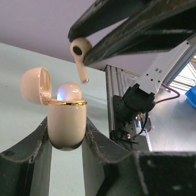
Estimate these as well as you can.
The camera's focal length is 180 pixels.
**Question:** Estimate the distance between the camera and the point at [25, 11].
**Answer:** Approximately 66.5 cm.

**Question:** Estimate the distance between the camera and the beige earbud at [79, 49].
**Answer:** Approximately 11.6 cm.

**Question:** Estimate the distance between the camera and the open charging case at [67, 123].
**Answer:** Approximately 9.0 cm.

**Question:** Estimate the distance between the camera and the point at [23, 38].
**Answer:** Approximately 73.6 cm.

